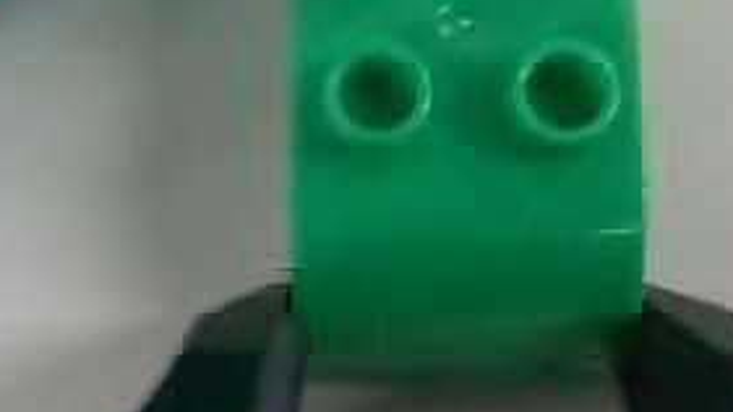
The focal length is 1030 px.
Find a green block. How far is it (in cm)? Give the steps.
Pixel: (470, 191)
Endpoints: (296, 83), (637, 83)
Size in pixels = 637 - 296 = 341 px
Physical size ~ 2.9 cm
Depth = focal length * physical size / size in pixels = 1030 * 2.9 / 341 = 8.8 cm
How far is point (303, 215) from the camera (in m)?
0.090
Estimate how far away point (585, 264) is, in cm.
8.9
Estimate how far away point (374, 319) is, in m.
0.093
